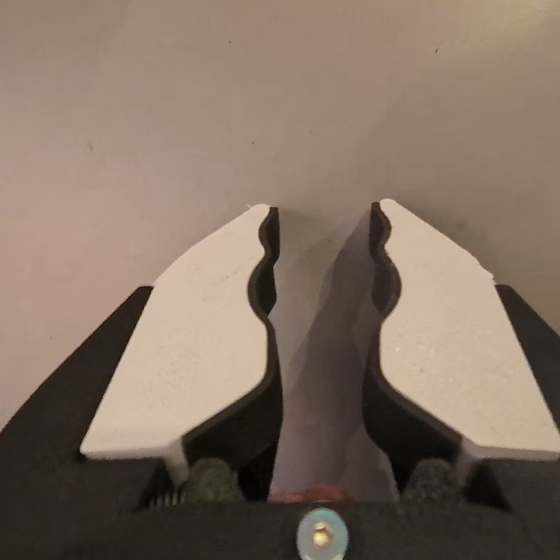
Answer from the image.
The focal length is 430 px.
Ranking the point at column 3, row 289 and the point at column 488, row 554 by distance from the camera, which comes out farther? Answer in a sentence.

The point at column 3, row 289 is the farther one.

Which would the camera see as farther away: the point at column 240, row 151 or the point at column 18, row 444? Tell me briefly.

Farther: the point at column 240, row 151

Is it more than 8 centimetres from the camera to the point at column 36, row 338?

yes

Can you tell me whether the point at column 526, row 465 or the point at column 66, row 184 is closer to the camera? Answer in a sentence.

The nearer one is the point at column 526, row 465.

